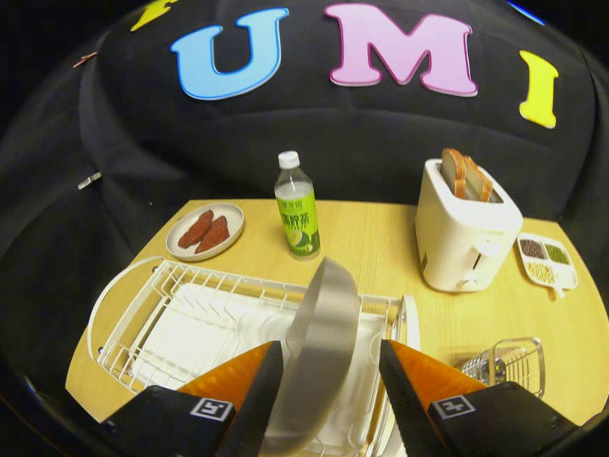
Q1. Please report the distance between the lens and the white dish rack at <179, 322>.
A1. approx. 33.4 centimetres

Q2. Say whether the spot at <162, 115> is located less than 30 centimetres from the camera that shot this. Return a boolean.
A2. false

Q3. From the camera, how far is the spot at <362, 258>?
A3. approx. 42.6 centimetres

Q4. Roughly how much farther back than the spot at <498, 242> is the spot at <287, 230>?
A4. approx. 15.7 centimetres

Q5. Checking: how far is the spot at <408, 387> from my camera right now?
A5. approx. 7.5 centimetres

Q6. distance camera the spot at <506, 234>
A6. approx. 23.3 centimetres

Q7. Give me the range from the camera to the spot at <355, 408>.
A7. approx. 20.1 centimetres

